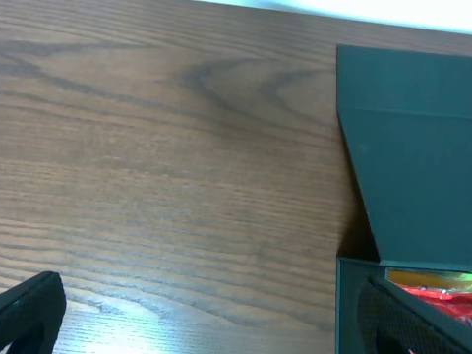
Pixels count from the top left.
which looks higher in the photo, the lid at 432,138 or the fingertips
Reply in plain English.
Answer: The lid at 432,138 is higher in the photo.
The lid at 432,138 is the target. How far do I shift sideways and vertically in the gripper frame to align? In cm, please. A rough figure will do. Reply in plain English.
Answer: In gripper coordinates, pointing the fingers straight at the lid at 432,138 calls for a shift of 24 cm right and 4 cm down.
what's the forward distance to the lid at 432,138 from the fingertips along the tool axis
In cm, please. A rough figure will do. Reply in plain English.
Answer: Depth-wise, along the approach, the lid at 432,138 lies in front of the fingers by 26 cm.
